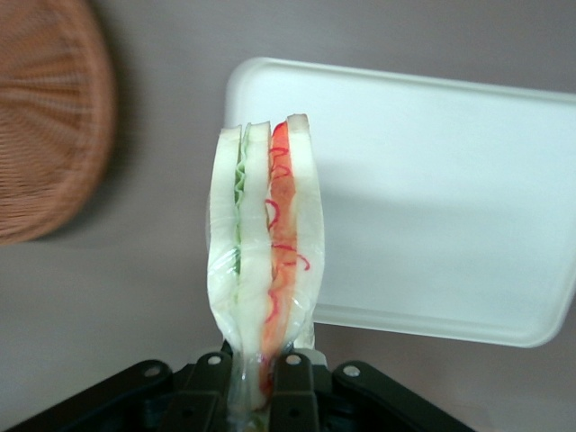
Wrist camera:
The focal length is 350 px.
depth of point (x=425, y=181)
0.351 meters
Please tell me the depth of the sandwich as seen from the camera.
0.137 meters
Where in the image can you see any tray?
(x=432, y=199)
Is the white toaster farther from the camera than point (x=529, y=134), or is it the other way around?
Not in view
